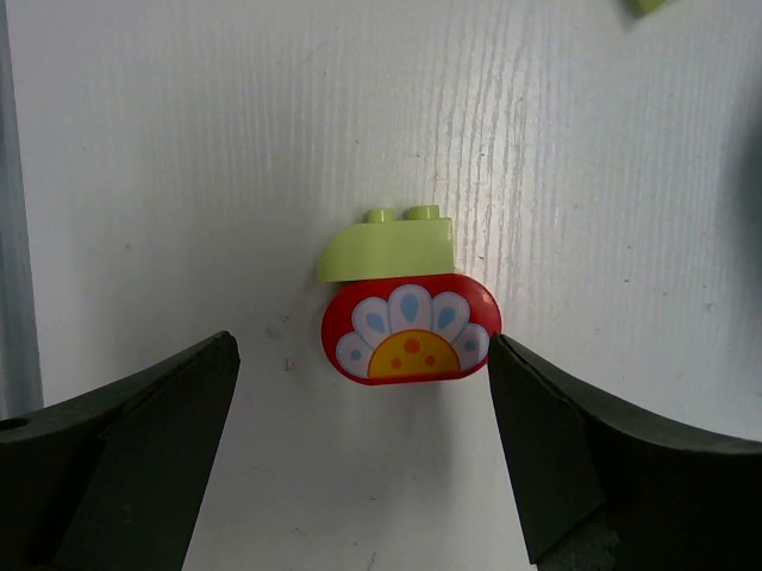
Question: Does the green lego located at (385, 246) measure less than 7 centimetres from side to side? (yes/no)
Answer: Yes.

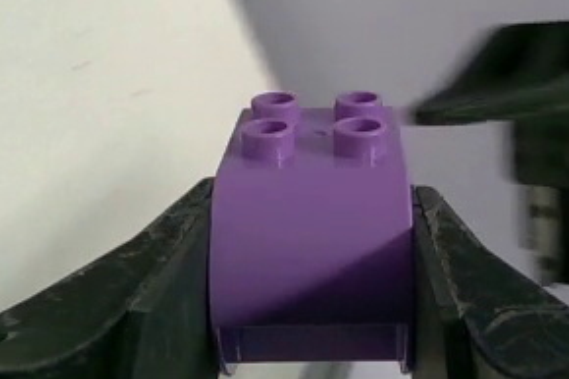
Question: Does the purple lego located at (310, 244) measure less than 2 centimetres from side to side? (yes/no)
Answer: No.

